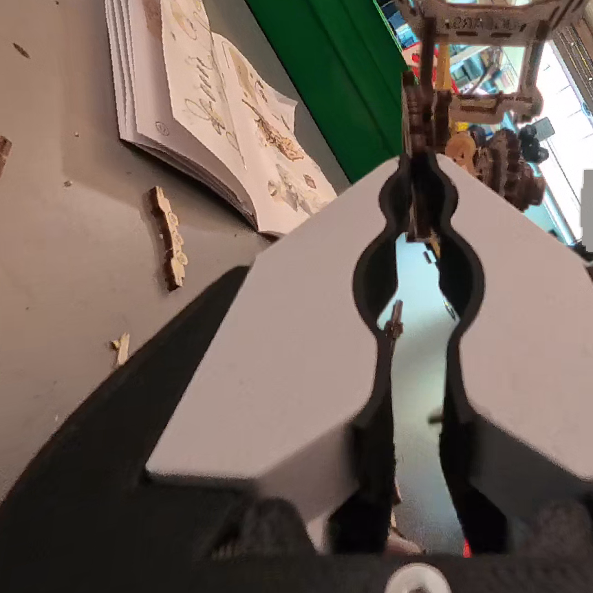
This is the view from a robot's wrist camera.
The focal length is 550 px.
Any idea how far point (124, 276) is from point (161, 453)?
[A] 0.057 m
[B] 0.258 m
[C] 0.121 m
C
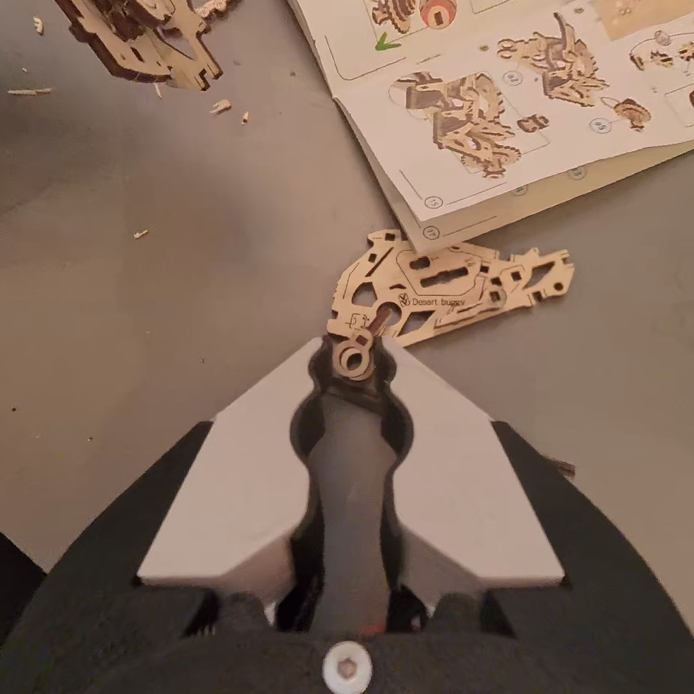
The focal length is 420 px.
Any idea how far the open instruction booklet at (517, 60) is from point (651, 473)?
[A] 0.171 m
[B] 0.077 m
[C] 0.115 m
A
